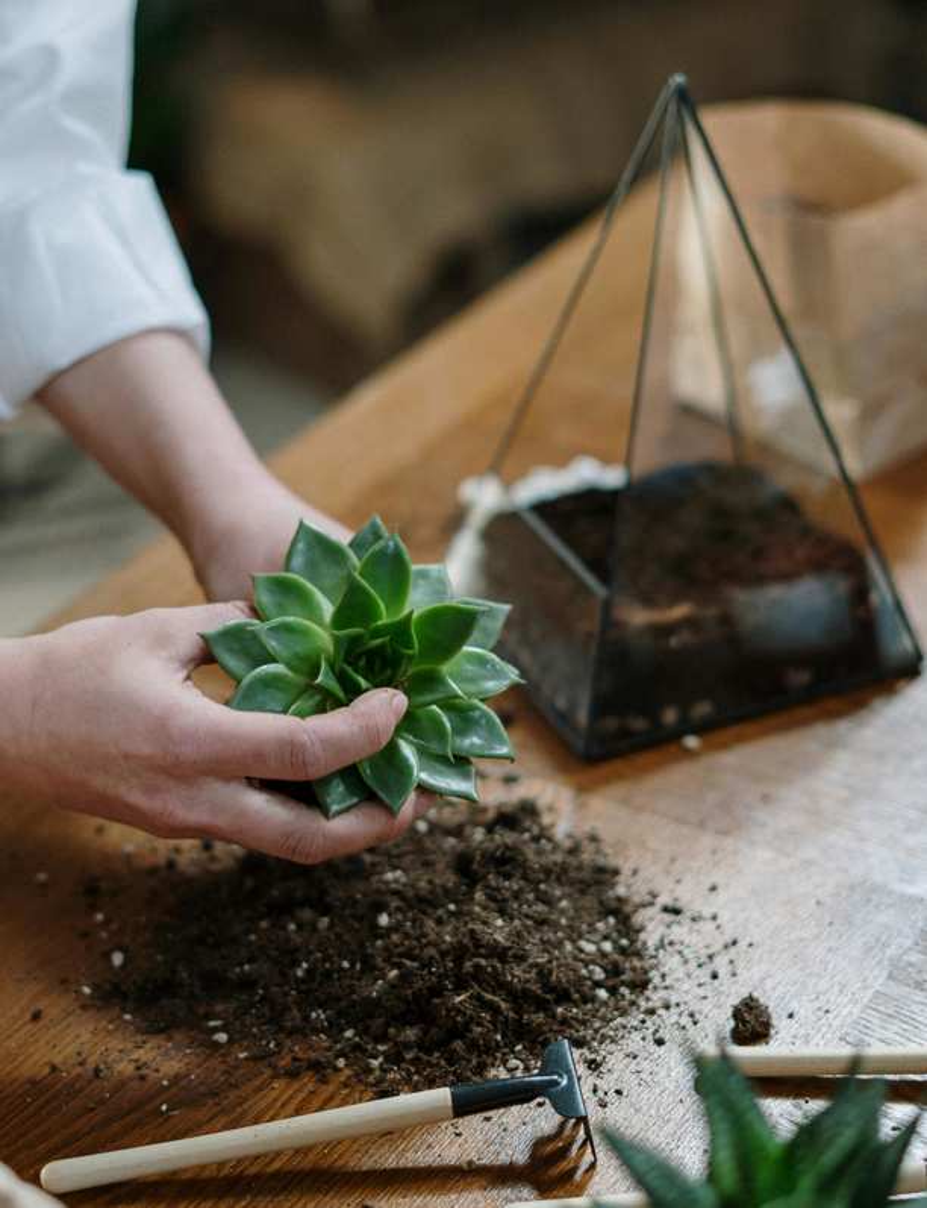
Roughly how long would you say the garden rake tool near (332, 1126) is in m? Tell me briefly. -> 0.172 m.
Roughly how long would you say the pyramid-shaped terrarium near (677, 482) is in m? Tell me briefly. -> 0.261 m.
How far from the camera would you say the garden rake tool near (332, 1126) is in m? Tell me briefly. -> Approximately 0.714 m.
